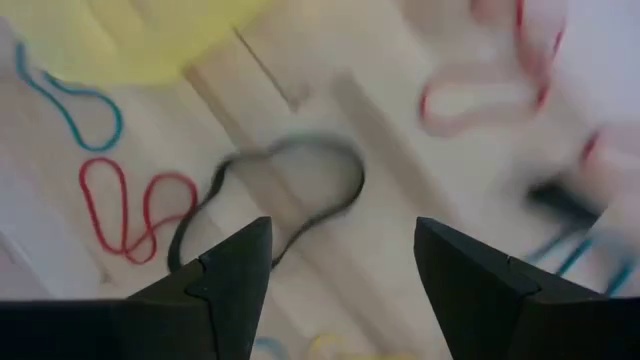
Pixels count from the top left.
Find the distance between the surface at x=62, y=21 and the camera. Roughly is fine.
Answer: Somewhere near 215 mm.
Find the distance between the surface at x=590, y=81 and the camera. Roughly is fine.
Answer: Somewhere near 193 mm.
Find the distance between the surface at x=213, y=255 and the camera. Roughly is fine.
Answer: Somewhere near 76 mm.
